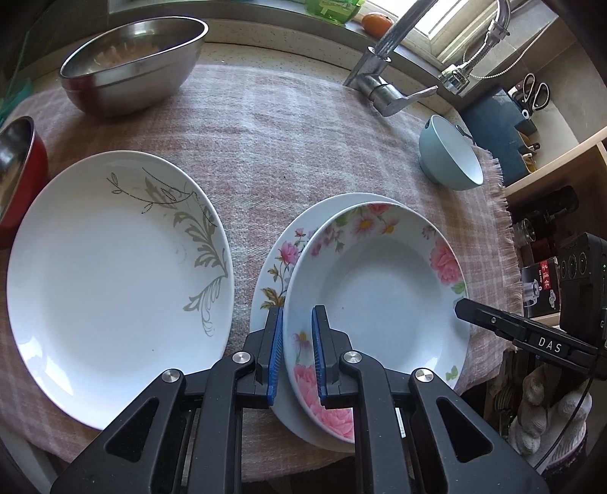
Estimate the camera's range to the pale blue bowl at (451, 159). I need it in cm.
The camera is 20.9 centimeters from the pale blue bowl at (451, 159).
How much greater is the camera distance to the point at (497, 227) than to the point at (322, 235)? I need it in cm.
It's 20.5 centimeters deeper.
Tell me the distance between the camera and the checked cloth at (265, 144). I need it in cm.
Roughly 18.7 centimeters.
